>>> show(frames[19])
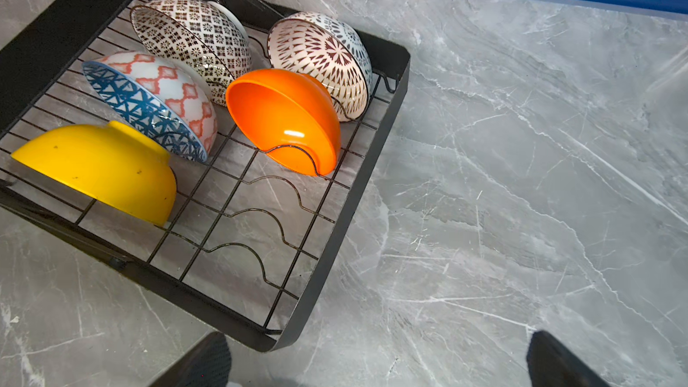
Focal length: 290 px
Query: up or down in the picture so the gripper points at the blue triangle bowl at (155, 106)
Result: Up
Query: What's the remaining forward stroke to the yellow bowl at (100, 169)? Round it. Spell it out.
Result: Fourteen centimetres
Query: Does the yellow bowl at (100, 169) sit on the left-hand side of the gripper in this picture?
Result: Yes
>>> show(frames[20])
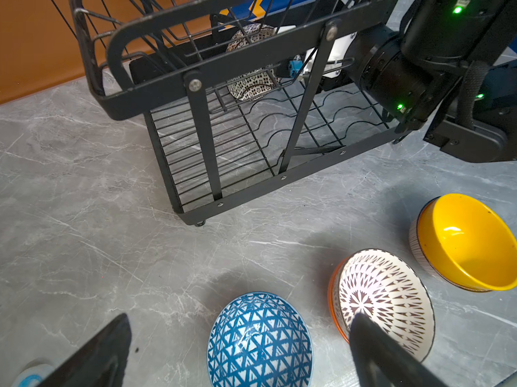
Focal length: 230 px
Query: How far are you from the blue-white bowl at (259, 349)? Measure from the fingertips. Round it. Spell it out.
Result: Twenty-three centimetres
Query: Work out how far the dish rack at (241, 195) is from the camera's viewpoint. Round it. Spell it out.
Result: Thirty-one centimetres
